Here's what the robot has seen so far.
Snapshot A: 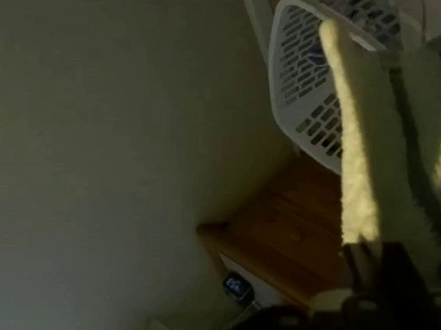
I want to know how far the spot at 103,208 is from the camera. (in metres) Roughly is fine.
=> 1.7 metres
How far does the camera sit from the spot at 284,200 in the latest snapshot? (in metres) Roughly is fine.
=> 1.9 metres
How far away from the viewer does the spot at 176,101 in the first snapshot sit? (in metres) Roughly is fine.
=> 1.8 metres
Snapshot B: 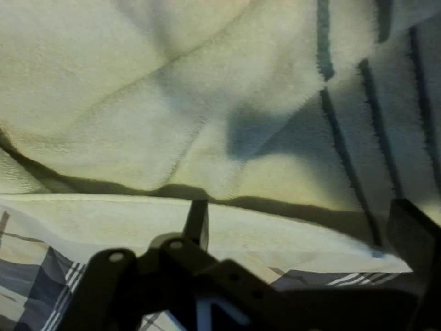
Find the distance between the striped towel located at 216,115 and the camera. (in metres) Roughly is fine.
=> 0.2 metres
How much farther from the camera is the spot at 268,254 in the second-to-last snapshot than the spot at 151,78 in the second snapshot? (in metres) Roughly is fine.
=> 1.5 metres
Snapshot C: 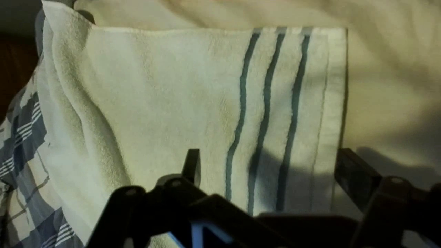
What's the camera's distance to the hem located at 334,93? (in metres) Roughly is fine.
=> 0.2 metres
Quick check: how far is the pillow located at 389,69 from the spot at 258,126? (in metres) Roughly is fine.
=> 0.1 metres
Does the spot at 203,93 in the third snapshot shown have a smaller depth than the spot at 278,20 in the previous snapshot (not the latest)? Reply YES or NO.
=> NO
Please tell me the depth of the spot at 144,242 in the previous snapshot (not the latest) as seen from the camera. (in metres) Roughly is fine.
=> 0.3 metres
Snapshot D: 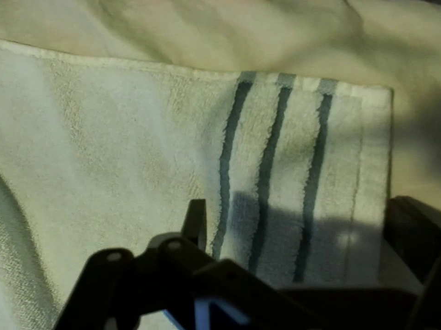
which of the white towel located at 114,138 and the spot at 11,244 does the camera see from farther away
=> The spot at 11,244
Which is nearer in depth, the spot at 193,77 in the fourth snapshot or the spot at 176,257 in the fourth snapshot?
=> The spot at 176,257 in the fourth snapshot
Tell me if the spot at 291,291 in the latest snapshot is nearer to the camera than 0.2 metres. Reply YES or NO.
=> YES
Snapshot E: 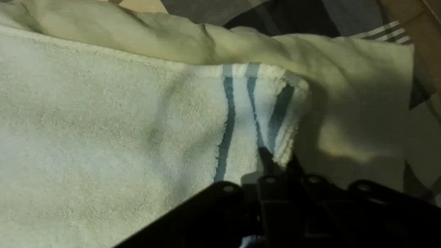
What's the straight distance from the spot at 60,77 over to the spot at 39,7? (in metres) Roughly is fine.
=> 0.1 metres
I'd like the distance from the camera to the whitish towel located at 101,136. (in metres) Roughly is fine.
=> 0.2 metres
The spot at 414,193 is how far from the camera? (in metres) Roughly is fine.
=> 0.3 metres
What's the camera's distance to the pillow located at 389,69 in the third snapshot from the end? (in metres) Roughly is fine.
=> 0.2 metres
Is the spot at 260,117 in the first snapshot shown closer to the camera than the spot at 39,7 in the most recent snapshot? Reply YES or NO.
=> NO
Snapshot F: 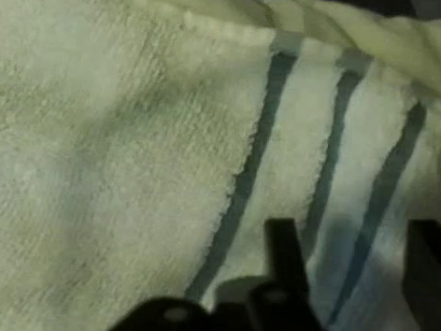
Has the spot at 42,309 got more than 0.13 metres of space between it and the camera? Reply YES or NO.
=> YES
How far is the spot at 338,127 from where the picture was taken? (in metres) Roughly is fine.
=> 0.2 metres
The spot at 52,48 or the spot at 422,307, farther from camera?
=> The spot at 52,48
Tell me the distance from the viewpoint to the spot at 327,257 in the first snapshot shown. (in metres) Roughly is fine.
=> 1.7 metres
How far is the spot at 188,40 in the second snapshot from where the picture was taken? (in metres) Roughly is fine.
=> 0.2 metres
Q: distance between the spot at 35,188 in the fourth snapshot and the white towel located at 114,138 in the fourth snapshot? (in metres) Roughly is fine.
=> 0.1 metres
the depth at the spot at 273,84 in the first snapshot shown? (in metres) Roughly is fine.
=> 1.7 metres
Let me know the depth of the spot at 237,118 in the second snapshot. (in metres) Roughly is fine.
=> 0.2 metres
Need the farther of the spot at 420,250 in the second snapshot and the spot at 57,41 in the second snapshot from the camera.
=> The spot at 57,41 in the second snapshot
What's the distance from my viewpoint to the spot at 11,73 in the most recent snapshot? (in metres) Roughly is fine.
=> 0.2 metres
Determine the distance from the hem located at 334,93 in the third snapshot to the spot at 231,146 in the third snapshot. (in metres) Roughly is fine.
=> 0.1 metres
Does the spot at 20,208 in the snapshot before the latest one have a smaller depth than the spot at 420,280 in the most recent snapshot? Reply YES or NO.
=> NO
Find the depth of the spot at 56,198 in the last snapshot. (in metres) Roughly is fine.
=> 0.2 metres
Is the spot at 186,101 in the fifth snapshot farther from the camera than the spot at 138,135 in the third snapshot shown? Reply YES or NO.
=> NO
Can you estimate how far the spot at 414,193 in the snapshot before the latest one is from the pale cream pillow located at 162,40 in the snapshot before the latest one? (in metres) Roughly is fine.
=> 0.3 metres
